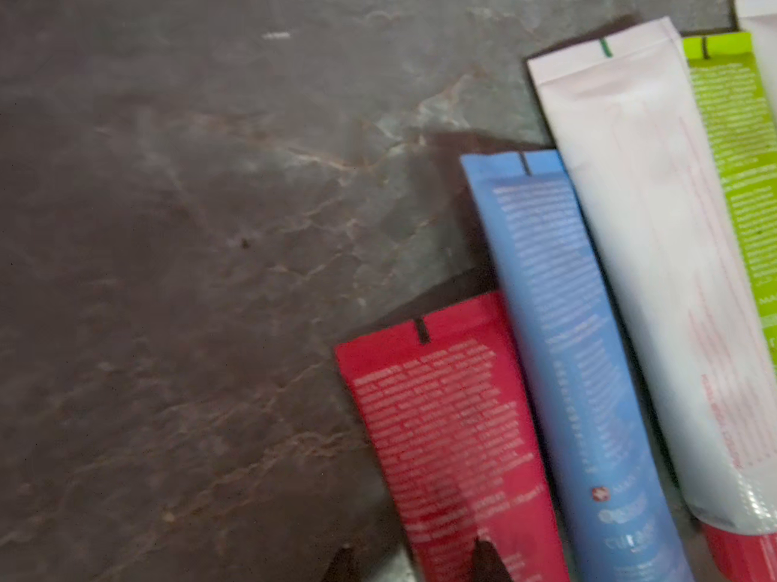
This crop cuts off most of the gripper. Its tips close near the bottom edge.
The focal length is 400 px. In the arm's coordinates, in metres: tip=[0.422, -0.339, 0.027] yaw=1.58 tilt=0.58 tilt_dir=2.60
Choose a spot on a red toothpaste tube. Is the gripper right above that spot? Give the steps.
Red toothpaste tube: at (440, 427)
Spot straight below the gripper: (413, 559)
Error right in the picture ≈ 0.006 m
Error up in the picture ≈ 0.029 m
Picture right, in the arm's axes = (cos(yaw), sin(yaw)) = (cos(1.58), sin(1.58)) = (-0.009, 1.000)
Picture up, in the arm's axes = (-sin(yaw), cos(yaw)) = (-1.000, -0.009)
Move = error right · picture right + error up · picture up = 0.006 · (-0.009, 1.000) + 0.029 · (-1.000, -0.009) = (-0.029, 0.006) m
New position = tip + move = (0.422, -0.339) + (-0.029, 0.006) = (0.393, -0.333) m
Length of the move = √((-0.029)² + 0.006²) = 0.030 m
Lined up (within 0.02 m)? 0.030 ≥ 0.02, so no
